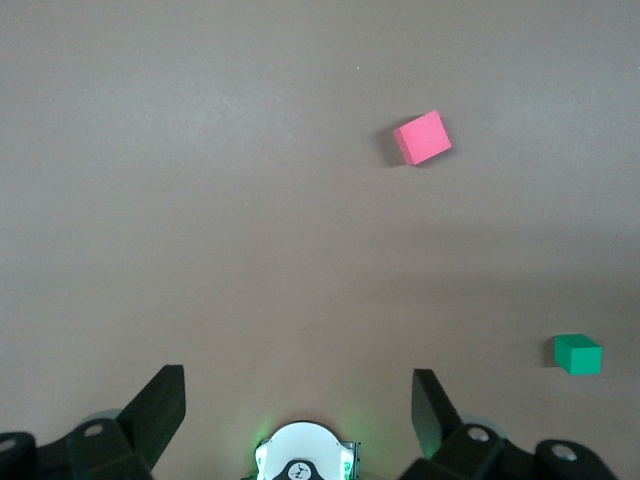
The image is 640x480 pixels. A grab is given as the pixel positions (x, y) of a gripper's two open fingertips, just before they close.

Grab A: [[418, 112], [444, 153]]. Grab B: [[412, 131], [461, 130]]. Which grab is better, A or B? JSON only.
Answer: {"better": "A", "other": "finger_hits_object"}

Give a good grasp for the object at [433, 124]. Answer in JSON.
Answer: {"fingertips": [[392, 150], [447, 125]]}

